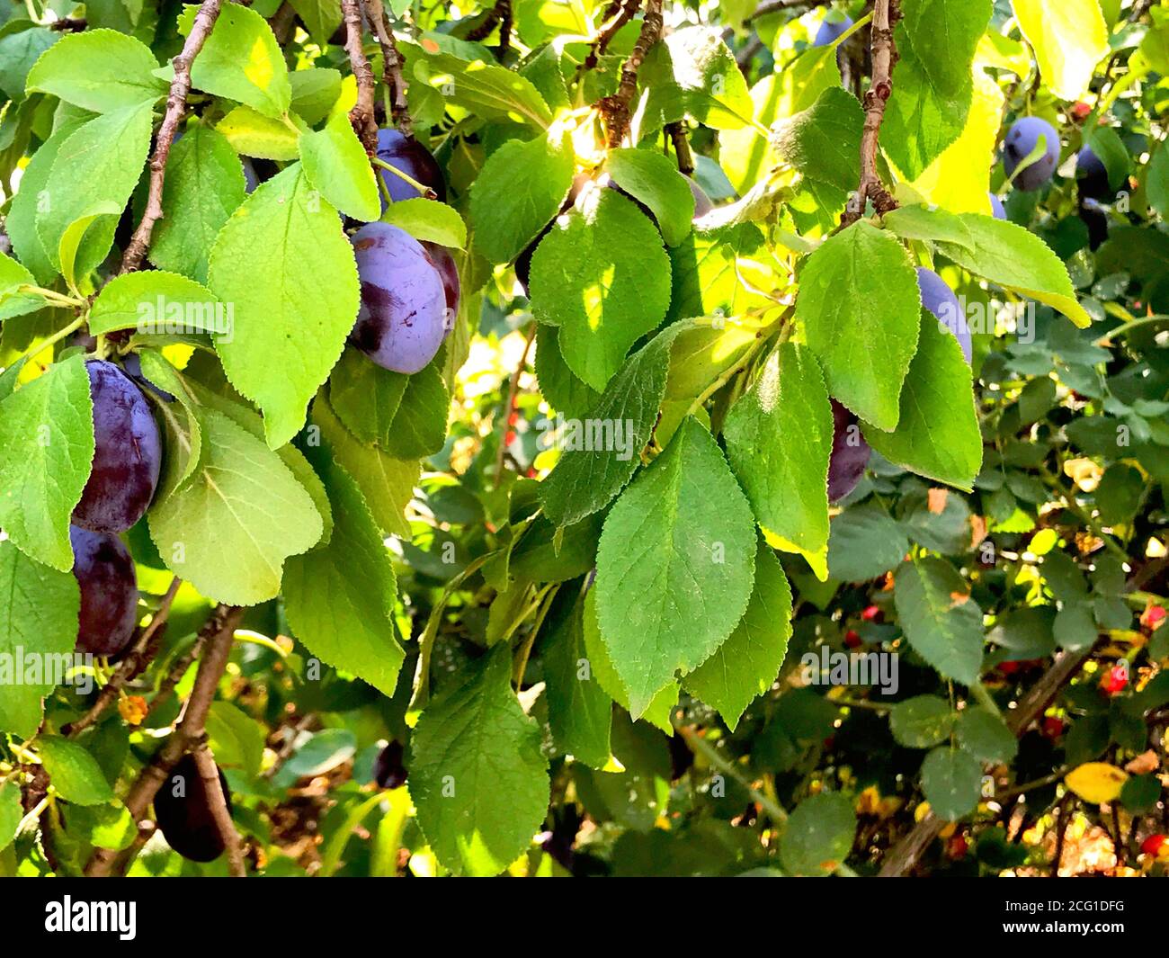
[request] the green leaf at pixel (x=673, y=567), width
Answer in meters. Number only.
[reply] 0.038
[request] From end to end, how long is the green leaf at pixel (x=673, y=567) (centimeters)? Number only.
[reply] 7.2
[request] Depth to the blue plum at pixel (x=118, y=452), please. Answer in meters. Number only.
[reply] 0.433
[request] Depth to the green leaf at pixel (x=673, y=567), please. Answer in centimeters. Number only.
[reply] 42.4
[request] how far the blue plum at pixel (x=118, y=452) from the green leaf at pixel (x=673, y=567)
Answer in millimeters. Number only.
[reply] 141
